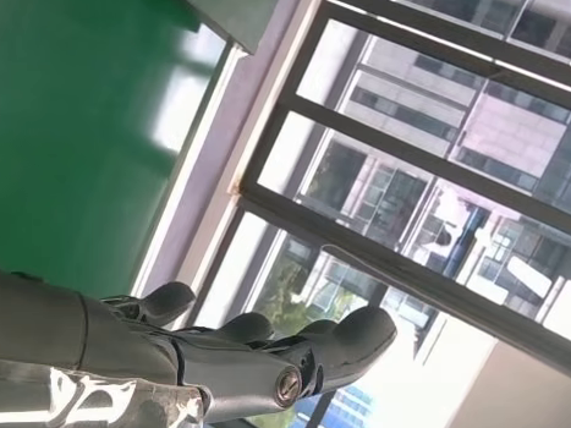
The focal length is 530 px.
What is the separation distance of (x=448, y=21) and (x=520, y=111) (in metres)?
0.612

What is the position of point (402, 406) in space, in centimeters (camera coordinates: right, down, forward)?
(57.8, 95.6, 268.6)

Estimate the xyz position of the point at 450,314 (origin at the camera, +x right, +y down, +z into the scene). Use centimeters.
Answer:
(81.2, 49.7, 267.5)

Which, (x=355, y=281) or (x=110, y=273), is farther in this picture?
(x=355, y=281)

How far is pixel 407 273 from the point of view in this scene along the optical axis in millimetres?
2776

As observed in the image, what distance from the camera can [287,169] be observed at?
3016 mm

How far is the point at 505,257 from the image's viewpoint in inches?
105.15

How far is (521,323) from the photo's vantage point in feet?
8.528

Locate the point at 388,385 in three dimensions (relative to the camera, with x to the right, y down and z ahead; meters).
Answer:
(0.513, 0.864, 2.718)

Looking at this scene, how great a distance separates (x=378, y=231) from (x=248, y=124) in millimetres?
920

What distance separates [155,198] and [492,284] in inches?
88.64

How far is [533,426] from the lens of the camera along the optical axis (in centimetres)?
250.2

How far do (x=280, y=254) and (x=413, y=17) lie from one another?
149.9cm

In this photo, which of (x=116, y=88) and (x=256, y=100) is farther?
(x=256, y=100)

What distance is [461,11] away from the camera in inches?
110.33

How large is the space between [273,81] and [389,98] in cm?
64.6

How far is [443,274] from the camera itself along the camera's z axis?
2747 mm

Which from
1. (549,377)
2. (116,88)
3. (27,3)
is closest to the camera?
(27,3)

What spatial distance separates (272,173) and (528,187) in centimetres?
133.9

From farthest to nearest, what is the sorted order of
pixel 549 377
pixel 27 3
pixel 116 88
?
pixel 549 377
pixel 116 88
pixel 27 3

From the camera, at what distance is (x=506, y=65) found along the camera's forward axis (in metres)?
2.725

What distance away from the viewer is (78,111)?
58.2 centimetres
